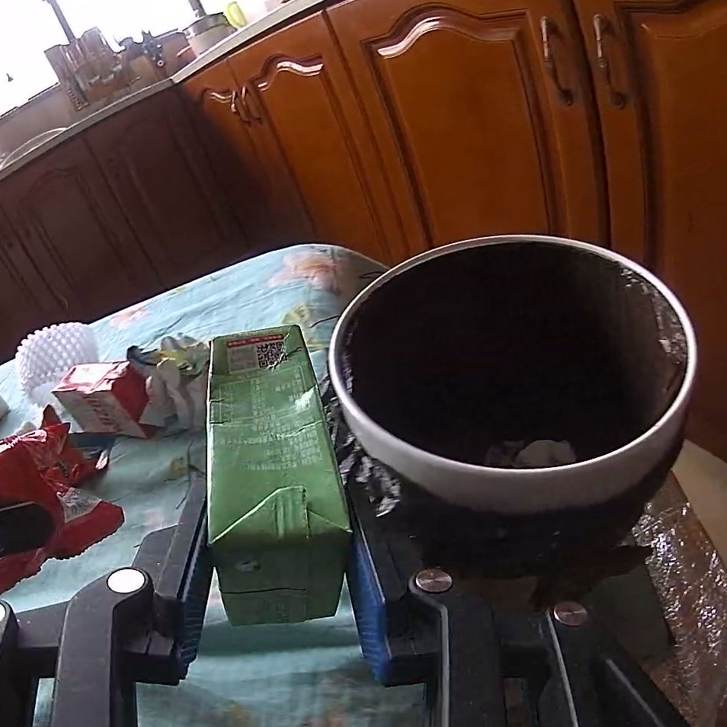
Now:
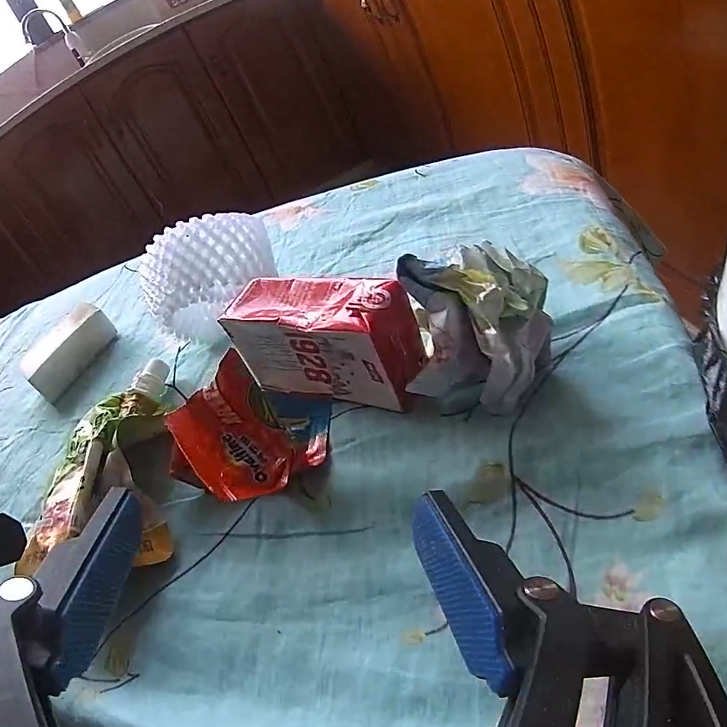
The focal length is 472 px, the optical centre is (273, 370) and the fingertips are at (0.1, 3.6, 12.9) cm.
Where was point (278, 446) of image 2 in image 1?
[79, 461]
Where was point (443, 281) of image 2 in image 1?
[151, 359]
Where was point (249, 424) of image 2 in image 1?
[62, 449]
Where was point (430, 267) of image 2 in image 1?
[144, 352]
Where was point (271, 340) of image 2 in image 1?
[79, 402]
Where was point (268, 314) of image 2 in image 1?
[72, 386]
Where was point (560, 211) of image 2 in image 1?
[285, 297]
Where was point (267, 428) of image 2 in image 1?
[70, 453]
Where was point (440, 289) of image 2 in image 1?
[149, 363]
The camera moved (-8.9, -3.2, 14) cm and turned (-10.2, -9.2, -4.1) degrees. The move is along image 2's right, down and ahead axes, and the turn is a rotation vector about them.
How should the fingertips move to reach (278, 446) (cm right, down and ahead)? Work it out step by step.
Match in image 1: (79, 461)
Lens distortion: too large to triangulate
Depth ≈ 19.0 cm
Right of the camera = (x - centre x) × depth / focal length = (278 - 273) × 19.0 / 472 = 0.2 cm
Down from the camera = (y - centre y) × depth / focal length = (446 - 370) × 19.0 / 472 = 3.1 cm
Offset = (right, down, depth) - fingertips = (0.2, 3.1, 19.0) - (0.1, 3.6, 12.9) = (0.1, -0.5, 6.1) cm
Would the fingertips close on that exact spot? no
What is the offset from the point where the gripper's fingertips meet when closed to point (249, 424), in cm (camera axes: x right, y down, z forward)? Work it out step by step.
Match in image 1: (62, 449)
Lens distortion: too large to triangulate
Depth ≈ 18.7 cm
Right of the camera = (x - centre x) × depth / focal length = (249 - 273) × 18.7 / 472 = -1.0 cm
Down from the camera = (y - centre y) × depth / focal length = (424 - 370) × 18.7 / 472 = 2.1 cm
Offset = (right, down, depth) - fingertips = (-1.0, 2.1, 18.7) - (0.1, 3.6, 12.9) = (-1.1, -1.5, 5.8) cm
Would the fingertips close on that exact spot? no
